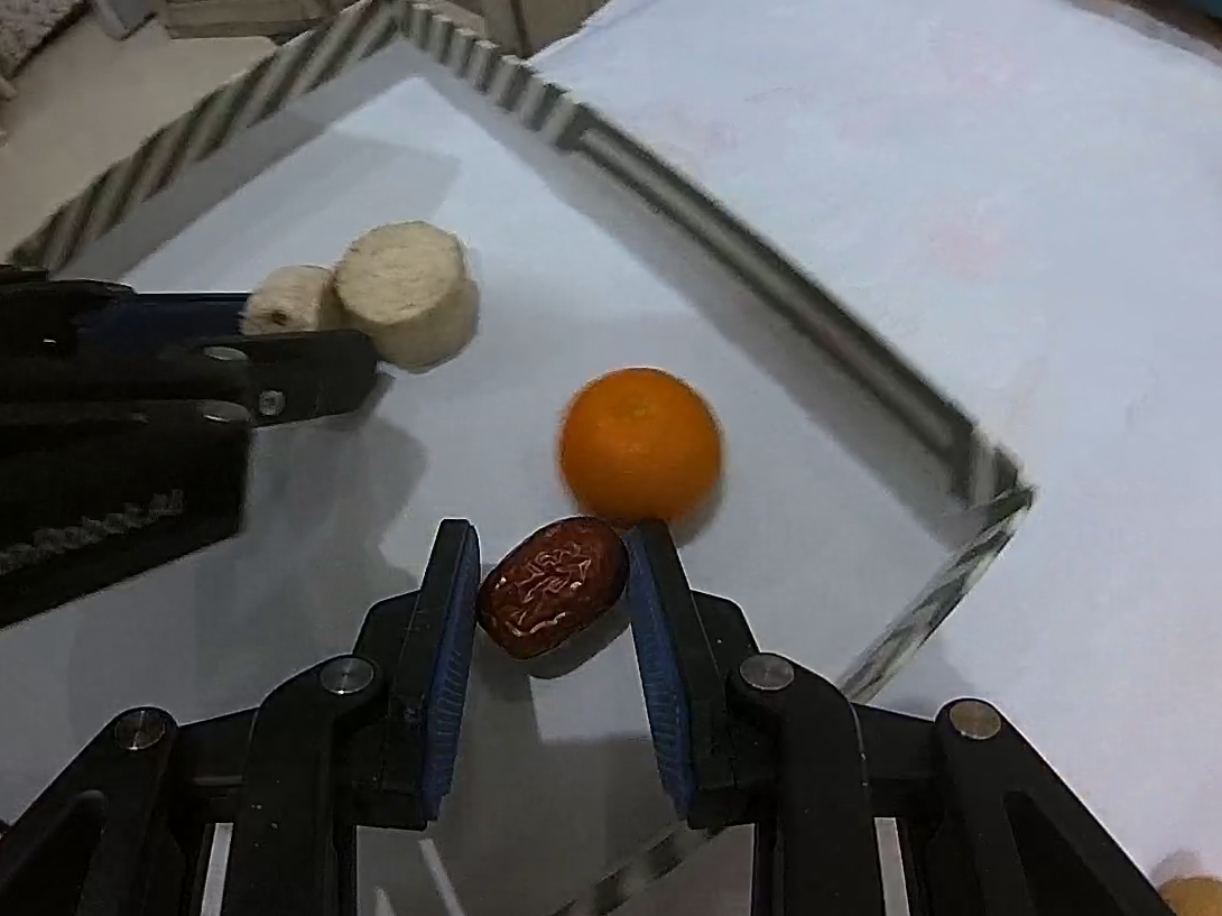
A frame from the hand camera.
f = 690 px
How much is the width of the dark red wrinkled date @ (x=562, y=576), in cm? 1.9 cm
Report the point-to-point distance between the small orange @ (x=636, y=440) and the dark red wrinkled date @ (x=562, y=576). (Unit: cm) 2.7 cm
How long does the dark red wrinkled date @ (x=562, y=576) measure from end to end, in cm? 2.9 cm
